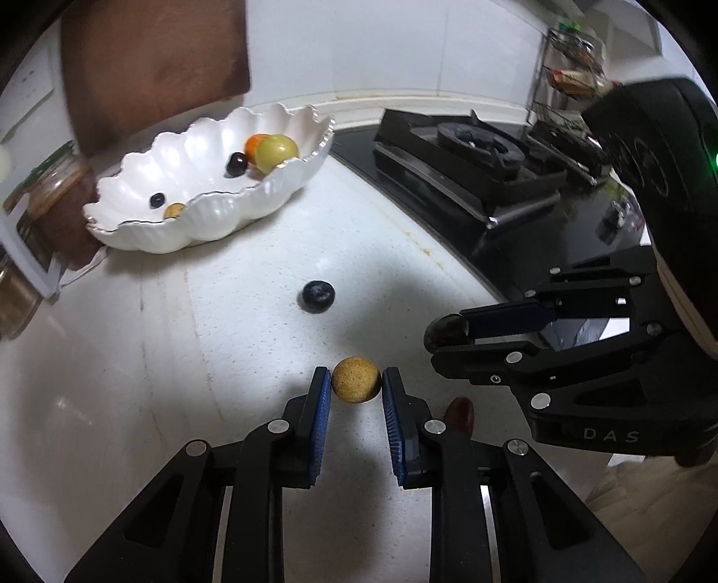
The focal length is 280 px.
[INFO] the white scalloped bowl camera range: 0.289 meters
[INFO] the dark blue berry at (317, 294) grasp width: 0.022 meters
